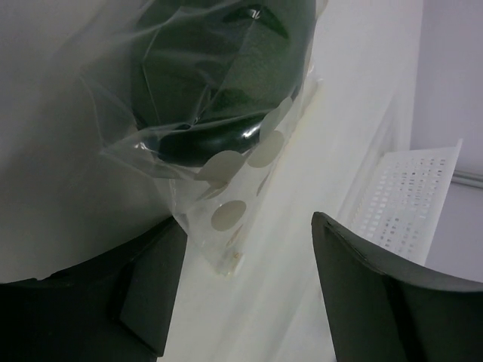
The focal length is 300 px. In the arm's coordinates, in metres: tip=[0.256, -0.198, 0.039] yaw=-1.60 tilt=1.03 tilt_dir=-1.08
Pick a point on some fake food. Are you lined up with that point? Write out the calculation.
Fake food: at (211, 75)
Spot straight below the gripper: (204, 203)
Offset right in the picture ≈ -0.041 m (measured in the arm's xy plane; from this camera angle, the point appears right of the landing spot)
Offset up in the picture ≈ 0.073 m
Picture right, in the arm's axes = (cos(yaw), sin(yaw)) = (cos(-1.60), sin(-1.60)) = (-0.029, -1.000)
Picture up, in the arm's axes = (-sin(yaw), cos(yaw)) = (1.000, -0.029)
Move = offset right × picture right + offset up × picture up = -0.041 × (-0.029, -1.000) + 0.073 × (1.000, -0.029) = (0.074, 0.039) m
Target = tip + move = (0.256, -0.198) + (0.074, 0.039) = (0.330, -0.159) m
Length of the move = √(0.074² + 0.039²) = 0.084 m
Lined up (within 0.02 m)? 0.084 ≥ 0.02, so no
